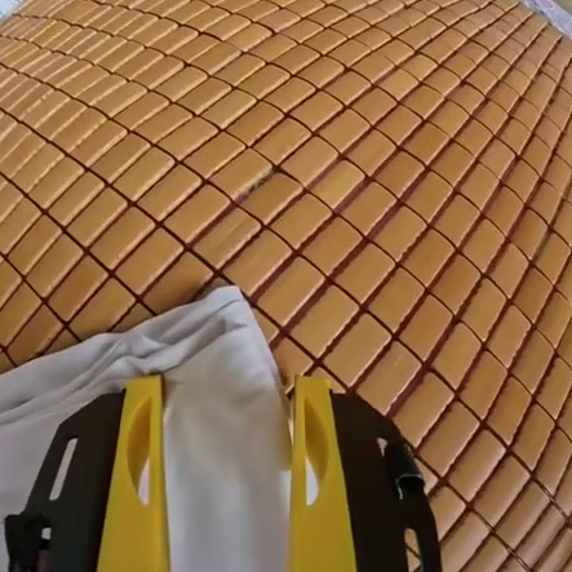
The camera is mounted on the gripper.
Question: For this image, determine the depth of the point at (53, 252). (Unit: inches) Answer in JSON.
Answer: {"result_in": 8.8}

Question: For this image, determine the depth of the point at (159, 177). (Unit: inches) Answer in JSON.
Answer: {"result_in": 10.0}

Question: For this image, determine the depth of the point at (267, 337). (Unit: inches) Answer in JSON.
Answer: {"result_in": 8.5}

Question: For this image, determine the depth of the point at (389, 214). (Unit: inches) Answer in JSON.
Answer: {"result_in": 10.6}

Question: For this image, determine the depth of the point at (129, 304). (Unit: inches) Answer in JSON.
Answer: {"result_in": 8.4}

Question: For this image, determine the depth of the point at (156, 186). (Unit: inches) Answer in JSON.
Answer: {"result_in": 9.8}

